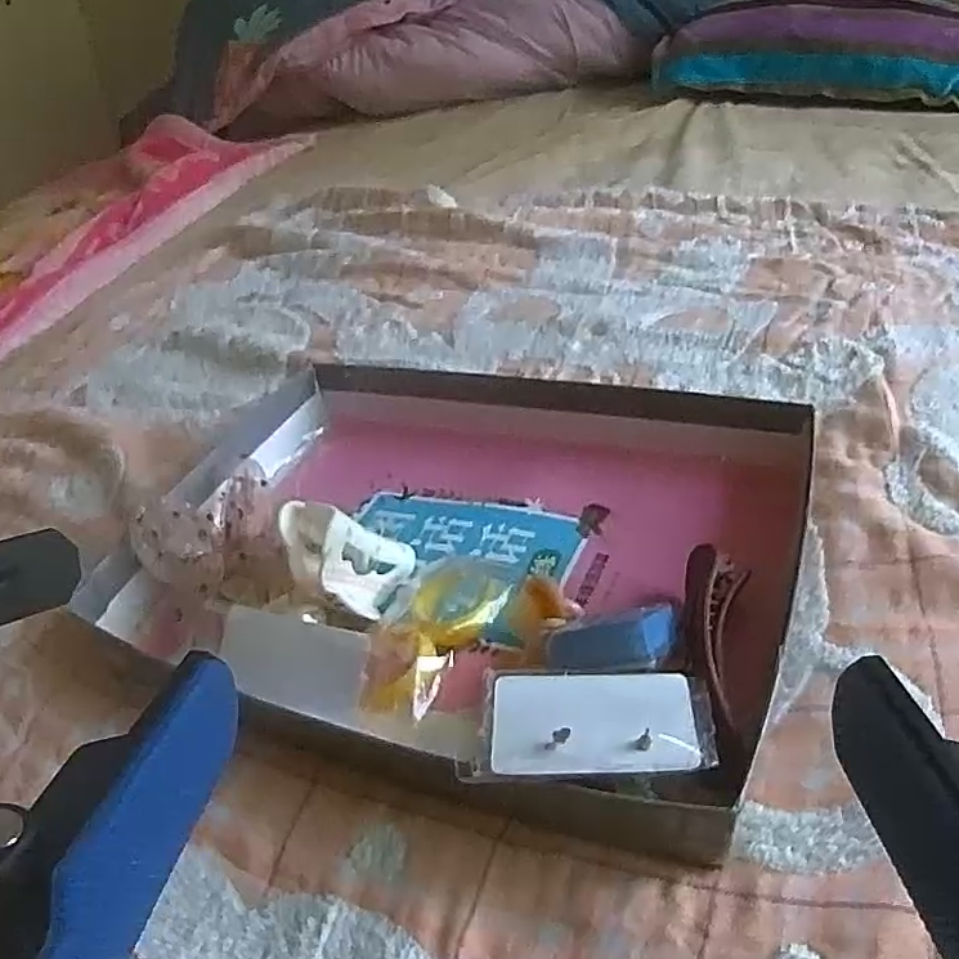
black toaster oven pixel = black toaster oven not visible
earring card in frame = yes
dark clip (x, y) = (716,605)
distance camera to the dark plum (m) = can't see any dark plum
